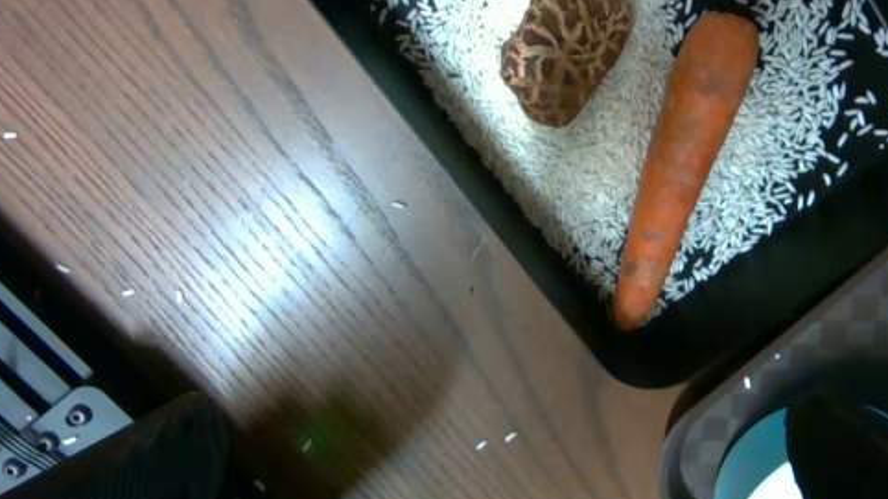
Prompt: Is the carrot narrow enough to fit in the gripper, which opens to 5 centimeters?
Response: Yes.

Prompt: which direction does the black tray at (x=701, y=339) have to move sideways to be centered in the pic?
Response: left

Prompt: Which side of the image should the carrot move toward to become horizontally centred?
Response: left

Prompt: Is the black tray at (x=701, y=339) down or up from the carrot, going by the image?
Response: down

